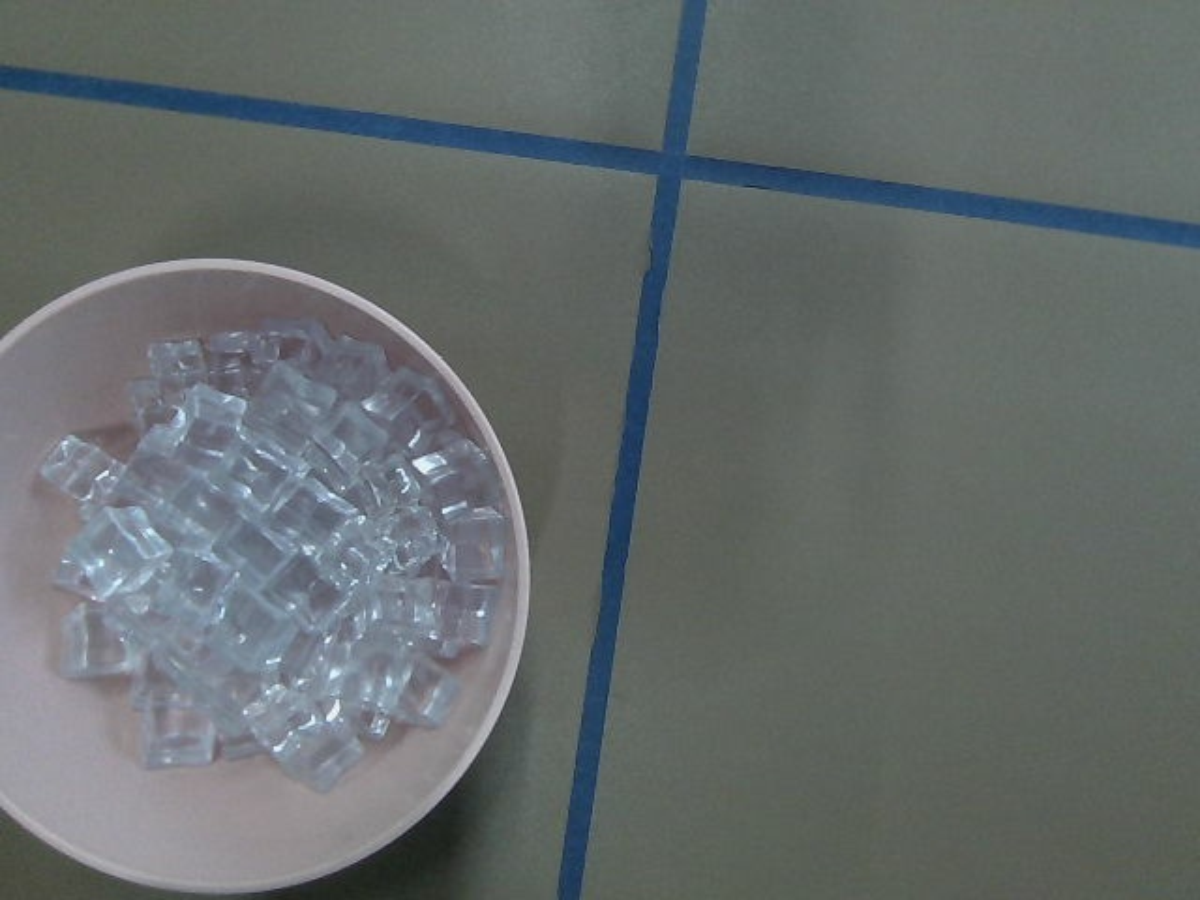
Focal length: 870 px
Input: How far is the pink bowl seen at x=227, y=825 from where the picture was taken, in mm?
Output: Close to 308 mm.
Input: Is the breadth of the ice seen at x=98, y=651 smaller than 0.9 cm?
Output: no
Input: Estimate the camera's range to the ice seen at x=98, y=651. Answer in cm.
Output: Close to 32 cm.
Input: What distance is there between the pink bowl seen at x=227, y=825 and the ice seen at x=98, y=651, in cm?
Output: About 8 cm.
